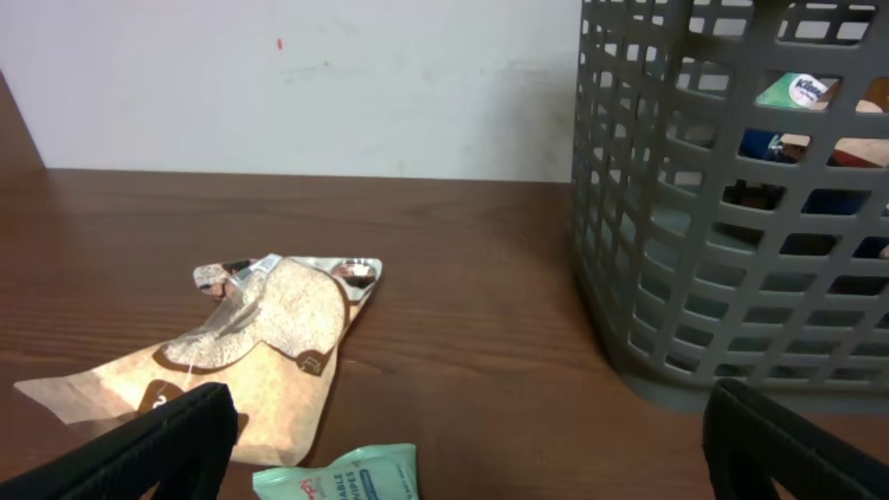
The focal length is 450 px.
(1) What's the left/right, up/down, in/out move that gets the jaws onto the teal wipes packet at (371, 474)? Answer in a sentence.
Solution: For the jaws to reach the teal wipes packet at (371, 474), they need to travel 3.8 cm left, 12.8 cm down and 8.3 cm forward.
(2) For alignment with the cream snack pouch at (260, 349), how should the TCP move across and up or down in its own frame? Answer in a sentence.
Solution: The in-plane displacement from the gripper axis to the cream snack pouch at (260, 349) amounts to 12.8 cm left and 12.4 cm down.
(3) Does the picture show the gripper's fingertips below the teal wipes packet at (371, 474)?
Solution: No.
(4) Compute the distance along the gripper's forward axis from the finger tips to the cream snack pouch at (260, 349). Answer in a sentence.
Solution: The fingertips would draw level with the cream snack pouch at (260, 349) after a forward move of 17.6 cm.
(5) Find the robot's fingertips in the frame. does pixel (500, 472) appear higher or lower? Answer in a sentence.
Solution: Pixel (500, 472) is lower in the frame.
